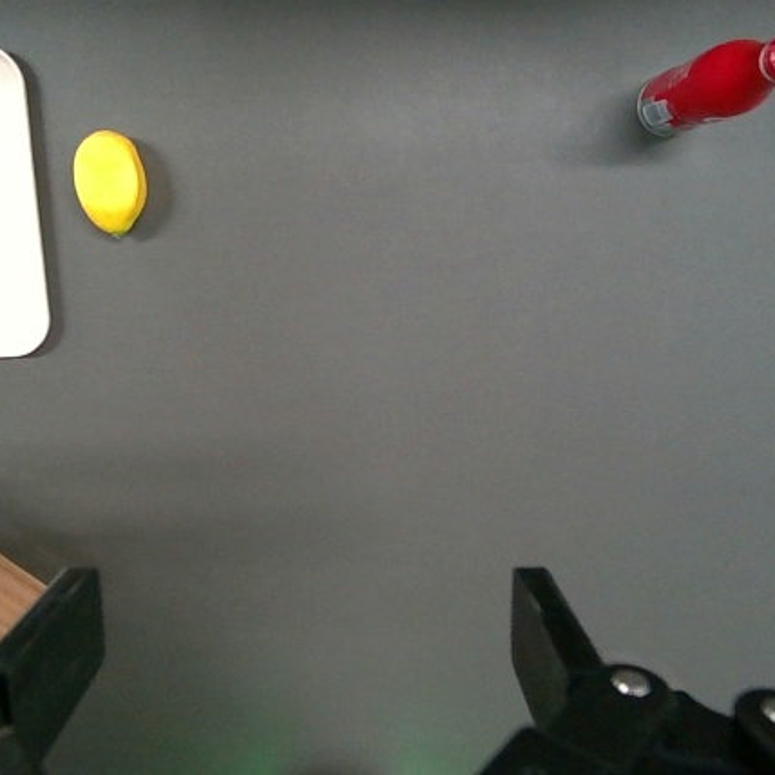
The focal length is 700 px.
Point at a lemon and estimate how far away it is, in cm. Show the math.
Position in the image: (107, 163)
Edges: (109, 131), (109, 232)
Span in pixels = 232 - 131 = 101 px
Real span: about 8.3 cm
Depth = focal length * real span / span in pixels = 700 * 8.3 / 101 = 57.5 cm
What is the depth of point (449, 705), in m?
0.694
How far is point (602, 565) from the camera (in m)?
0.671
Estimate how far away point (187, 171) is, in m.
0.612
